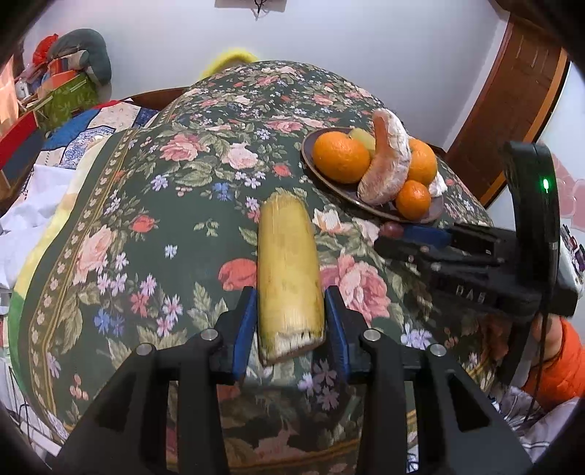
<question>What's the depth of the surface at <329, 226> in this frame, in mm? Roughly is fine. Just the number.</question>
<answer>195</answer>
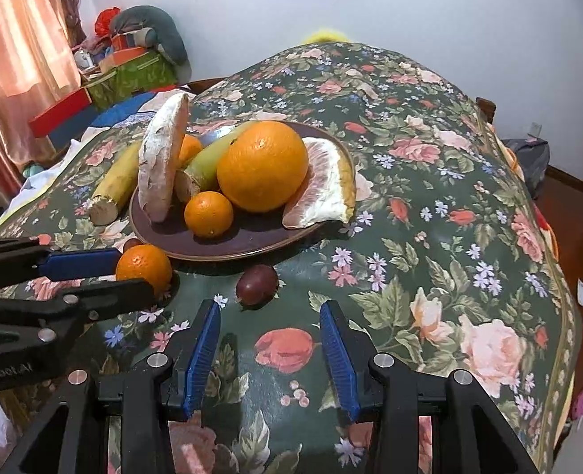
<question>What's the depth of the surface at <202, 416> in this frame, in mm? Roughly is fine. Just the number.</question>
<answer>103</answer>
